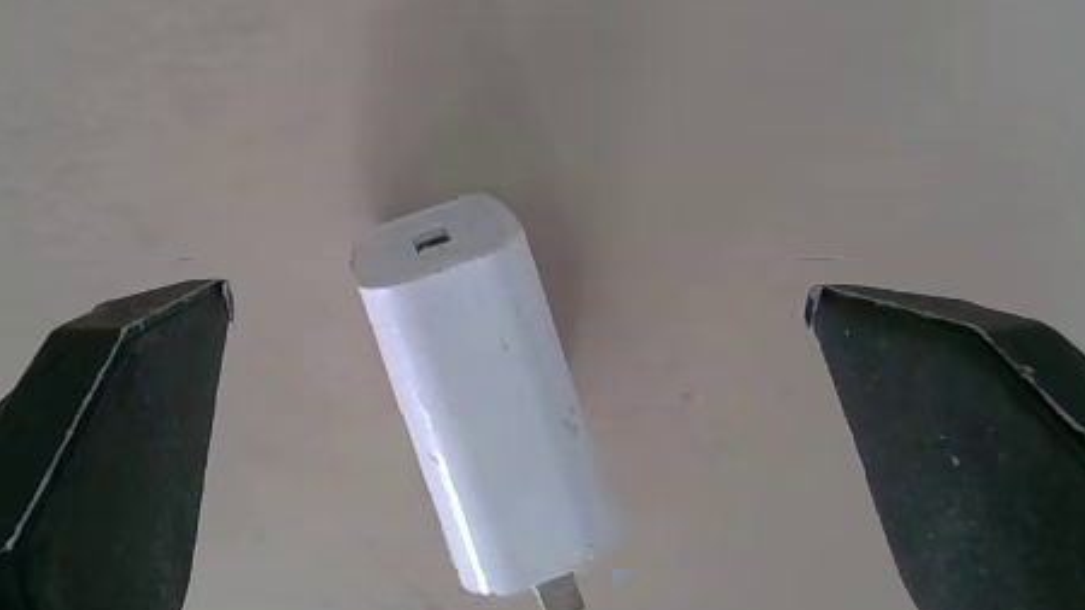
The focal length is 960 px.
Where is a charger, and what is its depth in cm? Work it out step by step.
Pixel: (481, 394)
Edges: (413, 442), (572, 387)
Size in the image = √((572 − 413)² + (442 − 387)²) = 168 px
Real size ≈ 2.4 cm
Depth = focal length × real size / size in the image = 960 × 2.4 / 168 = 13.7 cm
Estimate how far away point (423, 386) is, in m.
0.13
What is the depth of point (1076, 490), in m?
0.07
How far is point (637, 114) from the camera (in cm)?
15.4
